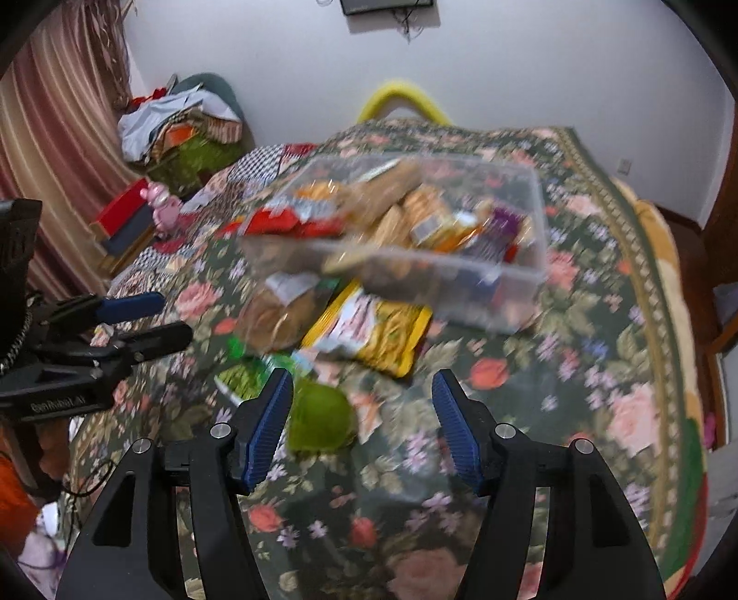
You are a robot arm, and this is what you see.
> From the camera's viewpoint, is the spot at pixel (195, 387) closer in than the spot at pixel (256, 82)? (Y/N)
Y.
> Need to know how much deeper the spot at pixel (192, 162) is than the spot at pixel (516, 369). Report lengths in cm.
That's about 98.1 cm.
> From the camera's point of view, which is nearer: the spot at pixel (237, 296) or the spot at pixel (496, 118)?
Closer: the spot at pixel (237, 296)
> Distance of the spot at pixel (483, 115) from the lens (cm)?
Estimated at 104.0 cm.
